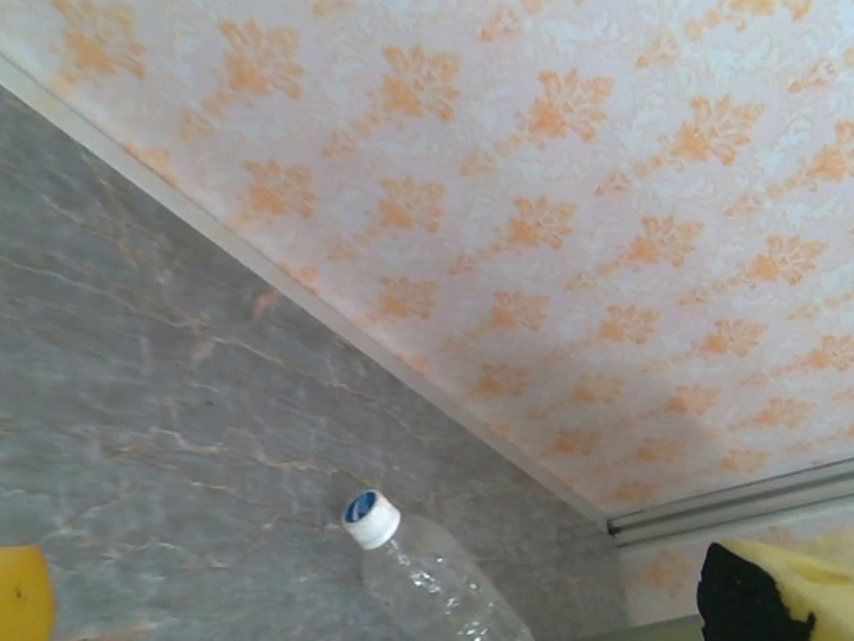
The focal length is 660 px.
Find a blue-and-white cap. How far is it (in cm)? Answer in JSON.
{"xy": [372, 520], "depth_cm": 39.1}
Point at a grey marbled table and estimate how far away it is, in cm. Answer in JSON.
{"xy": [36, 365], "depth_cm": 31.4}
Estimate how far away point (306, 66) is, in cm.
39.3
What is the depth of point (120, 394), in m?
0.34
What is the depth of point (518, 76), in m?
0.39
